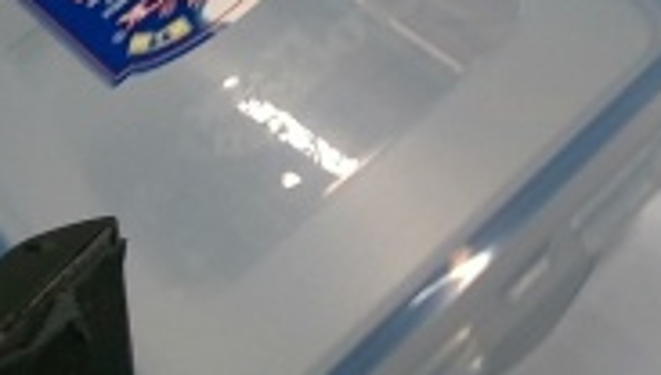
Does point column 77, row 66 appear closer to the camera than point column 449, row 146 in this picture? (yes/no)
No.
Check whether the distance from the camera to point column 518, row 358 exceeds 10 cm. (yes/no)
Yes.
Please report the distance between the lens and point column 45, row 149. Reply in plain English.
14.3 cm, roughly.
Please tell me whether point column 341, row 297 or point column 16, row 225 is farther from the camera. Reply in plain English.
Point column 16, row 225 is further away.
